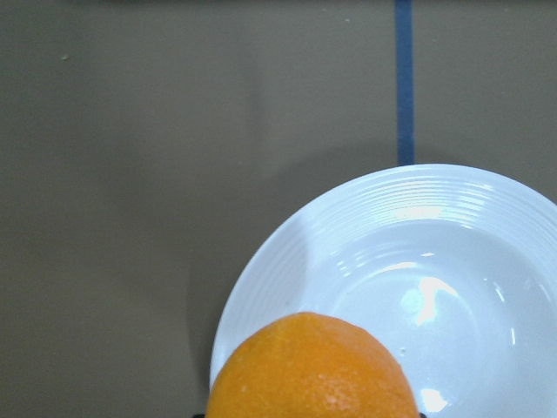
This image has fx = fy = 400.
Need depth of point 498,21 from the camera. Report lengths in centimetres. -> Looks like 23cm.
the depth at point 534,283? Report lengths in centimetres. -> 22cm, roughly.
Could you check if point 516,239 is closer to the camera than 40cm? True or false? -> True
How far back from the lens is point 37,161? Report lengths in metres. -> 0.23m or so.
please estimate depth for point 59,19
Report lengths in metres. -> Approximately 0.22m.
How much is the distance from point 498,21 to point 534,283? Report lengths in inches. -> Straight line: 6in.
